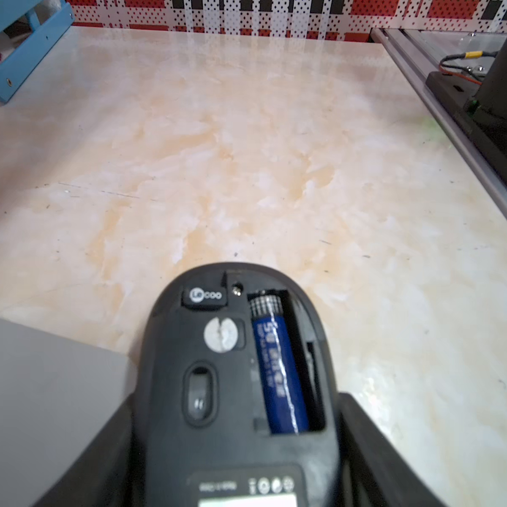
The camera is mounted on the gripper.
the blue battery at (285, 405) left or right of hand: Right
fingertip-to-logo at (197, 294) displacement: 1.3cm left; 3.5cm up; 1.4cm forward
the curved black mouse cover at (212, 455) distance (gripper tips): 2.8cm
